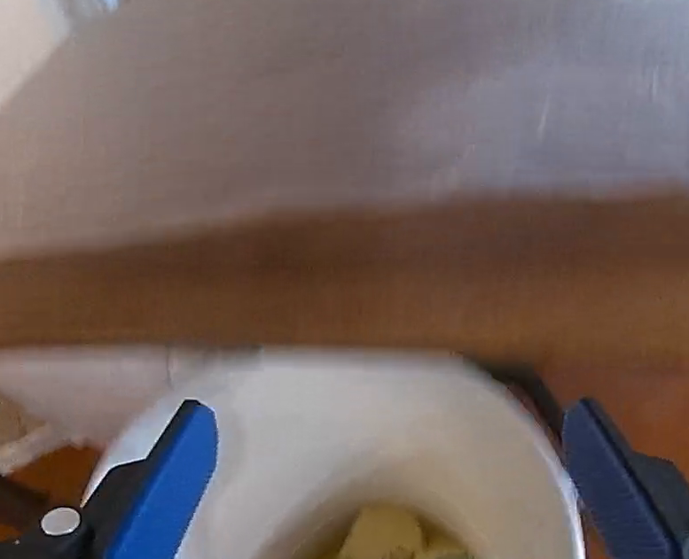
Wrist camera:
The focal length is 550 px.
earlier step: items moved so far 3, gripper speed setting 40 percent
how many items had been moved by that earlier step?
3 items had been moved.
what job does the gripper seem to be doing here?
it looks like it's putting something into the white container or taking something out, though it's hard to tell which.
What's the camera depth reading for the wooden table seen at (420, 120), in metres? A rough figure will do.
The camera's distance to the wooden table seen at (420, 120) comes out to 0.25 metres.
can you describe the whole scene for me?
a blurry wooden edge with a greyish, shiny surface above it stretches across the view. below it is a white, open container with something pale yellow inside, and the gripper's blue-padded fingers show on either side. there's some reddish-brown surface visible around the container.
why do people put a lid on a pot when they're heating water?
the lid keeps heat in, so the water boils faster.
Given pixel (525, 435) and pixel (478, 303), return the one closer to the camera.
Between pixel (525, 435) and pixel (478, 303), the one more in the foreground is pixel (478, 303).
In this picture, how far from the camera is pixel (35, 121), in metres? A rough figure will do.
From the lens, pixel (35, 121) is about 0.38 metres away.
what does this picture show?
it shows a gripper with blue pads over a white container holding something yellowish, with a brown wooden edge right in front of the camera.
